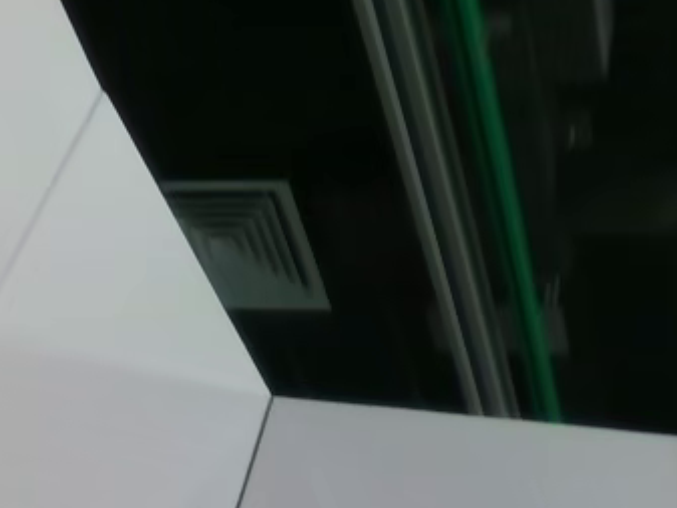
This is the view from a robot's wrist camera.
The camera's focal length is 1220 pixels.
<question>Give me the depth of point (x=396, y=388). (Unit: meters)</question>
<answer>3.83 m</answer>
<question>How far away does point (x=23, y=165) sit from the point where this was shot, in meters?</question>
<answer>0.85 m</answer>
<question>Which is nearer in depth, point (x=147, y=258) or point (x=553, y=3)?</question>
<answer>point (x=147, y=258)</answer>
<question>If I'm looking through this camera, how far away is point (x=599, y=464), in meters?</question>
<answer>1.12 m</answer>
